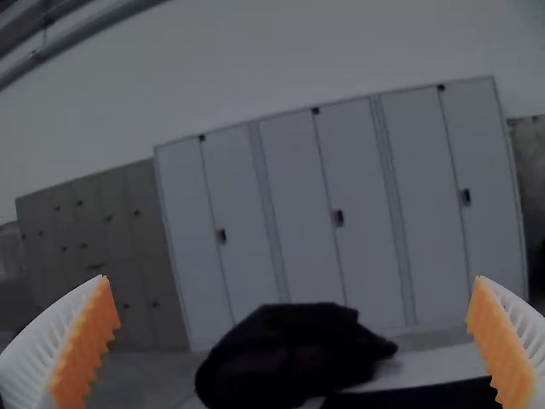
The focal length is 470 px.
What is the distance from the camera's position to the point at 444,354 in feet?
3.573

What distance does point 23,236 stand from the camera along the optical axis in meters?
4.603

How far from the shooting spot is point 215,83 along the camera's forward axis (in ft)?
14.286

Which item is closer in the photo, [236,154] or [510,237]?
[510,237]

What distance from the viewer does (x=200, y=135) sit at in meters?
3.920

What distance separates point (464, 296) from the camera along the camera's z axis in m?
3.451

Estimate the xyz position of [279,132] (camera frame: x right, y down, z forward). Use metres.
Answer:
(-0.141, -0.648, 3.754)

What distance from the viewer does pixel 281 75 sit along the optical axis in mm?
4195

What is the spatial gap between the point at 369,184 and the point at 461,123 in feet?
2.883

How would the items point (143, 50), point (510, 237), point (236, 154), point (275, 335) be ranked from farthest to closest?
point (143, 50)
point (236, 154)
point (510, 237)
point (275, 335)

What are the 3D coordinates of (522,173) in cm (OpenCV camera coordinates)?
(202.7, -35.5, 377.0)

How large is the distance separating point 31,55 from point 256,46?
326.7 cm

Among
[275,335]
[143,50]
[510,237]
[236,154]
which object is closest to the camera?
[275,335]

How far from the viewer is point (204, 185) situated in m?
3.922

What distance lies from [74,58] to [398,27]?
3.777 meters

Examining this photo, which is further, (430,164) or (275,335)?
(430,164)

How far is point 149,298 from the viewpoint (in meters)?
4.171

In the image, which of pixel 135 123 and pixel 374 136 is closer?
pixel 374 136

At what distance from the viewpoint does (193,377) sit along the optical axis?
348.3cm

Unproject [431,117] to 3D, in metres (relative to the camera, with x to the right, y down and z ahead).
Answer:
(1.029, -0.734, 3.416)

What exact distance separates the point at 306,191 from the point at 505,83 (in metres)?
2.055

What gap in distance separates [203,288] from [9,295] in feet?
10.060

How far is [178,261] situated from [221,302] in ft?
1.752
